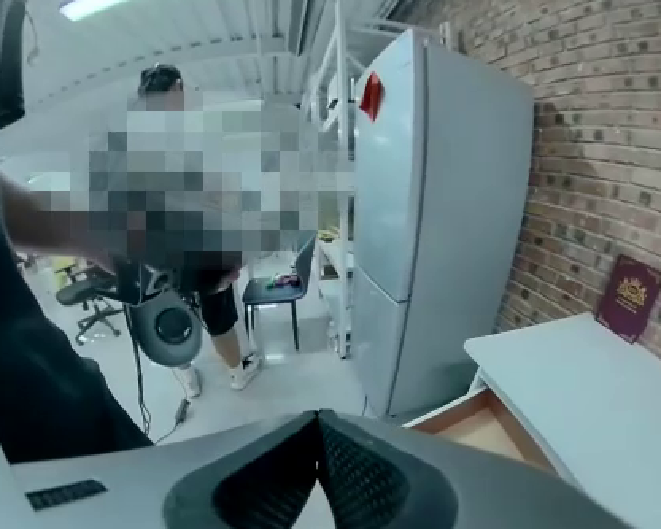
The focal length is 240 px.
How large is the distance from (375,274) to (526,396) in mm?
689

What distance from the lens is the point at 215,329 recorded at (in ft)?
3.466

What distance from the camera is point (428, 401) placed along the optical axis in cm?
104.6

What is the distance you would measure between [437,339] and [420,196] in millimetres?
575

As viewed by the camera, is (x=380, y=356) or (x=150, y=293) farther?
(x=380, y=356)

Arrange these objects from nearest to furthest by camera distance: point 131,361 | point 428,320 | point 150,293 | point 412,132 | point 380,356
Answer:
point 150,293
point 412,132
point 428,320
point 380,356
point 131,361

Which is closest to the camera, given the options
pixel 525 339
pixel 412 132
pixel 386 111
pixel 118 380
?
pixel 525 339

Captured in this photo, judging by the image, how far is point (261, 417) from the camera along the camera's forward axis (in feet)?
3.410

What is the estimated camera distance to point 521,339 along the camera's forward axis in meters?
0.483

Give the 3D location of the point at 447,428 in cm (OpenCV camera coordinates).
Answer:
(32.2, 43.2, 52.3)

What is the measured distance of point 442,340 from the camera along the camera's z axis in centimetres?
91.6

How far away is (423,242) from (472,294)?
34.8cm

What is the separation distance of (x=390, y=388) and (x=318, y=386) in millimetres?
477

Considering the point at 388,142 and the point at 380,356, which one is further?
the point at 380,356

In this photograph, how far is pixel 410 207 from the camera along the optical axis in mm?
692

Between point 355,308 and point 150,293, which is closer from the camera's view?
point 150,293

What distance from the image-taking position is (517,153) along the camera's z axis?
0.717m

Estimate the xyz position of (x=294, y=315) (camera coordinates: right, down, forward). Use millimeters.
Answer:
(-227, 321, 1478)

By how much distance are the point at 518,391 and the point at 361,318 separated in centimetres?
87.1

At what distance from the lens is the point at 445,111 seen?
2.049ft

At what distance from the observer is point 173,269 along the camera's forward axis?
0.699 ft

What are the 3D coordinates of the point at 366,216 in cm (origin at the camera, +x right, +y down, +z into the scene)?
(15.2, -20.4, 101.6)

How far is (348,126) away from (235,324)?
3.978 feet
